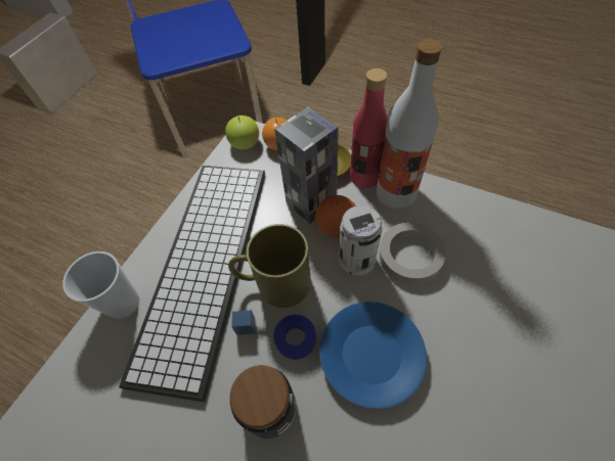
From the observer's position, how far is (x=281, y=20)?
2471 mm

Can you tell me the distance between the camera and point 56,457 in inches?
21.37

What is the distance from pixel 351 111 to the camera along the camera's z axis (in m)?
1.998

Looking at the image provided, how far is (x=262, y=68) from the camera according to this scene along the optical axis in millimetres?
2222

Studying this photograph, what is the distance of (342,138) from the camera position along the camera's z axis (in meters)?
1.902

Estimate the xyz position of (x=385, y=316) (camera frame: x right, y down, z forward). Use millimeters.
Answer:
(121, 134, 616)

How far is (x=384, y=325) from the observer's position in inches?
24.18

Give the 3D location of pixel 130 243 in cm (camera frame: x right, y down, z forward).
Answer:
(-73.4, 5.5, 163.7)

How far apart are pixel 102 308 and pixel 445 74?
208.0cm

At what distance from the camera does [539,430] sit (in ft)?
1.749

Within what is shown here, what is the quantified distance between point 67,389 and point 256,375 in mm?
319

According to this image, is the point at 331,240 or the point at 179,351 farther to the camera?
the point at 331,240

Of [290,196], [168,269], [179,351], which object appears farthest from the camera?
[290,196]

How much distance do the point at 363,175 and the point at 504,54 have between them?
1.944m

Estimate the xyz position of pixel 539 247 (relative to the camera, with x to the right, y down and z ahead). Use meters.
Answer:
(0.398, 0.030, 0.681)

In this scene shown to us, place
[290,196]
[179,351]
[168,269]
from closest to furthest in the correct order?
[179,351]
[168,269]
[290,196]

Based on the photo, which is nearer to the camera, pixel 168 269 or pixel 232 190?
pixel 168 269

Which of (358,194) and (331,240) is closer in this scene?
(331,240)

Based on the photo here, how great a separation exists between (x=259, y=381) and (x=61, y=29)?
2266mm

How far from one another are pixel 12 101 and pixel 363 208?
242.5 centimetres

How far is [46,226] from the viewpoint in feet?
5.598

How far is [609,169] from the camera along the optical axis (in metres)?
1.724

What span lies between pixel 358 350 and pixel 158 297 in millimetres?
334
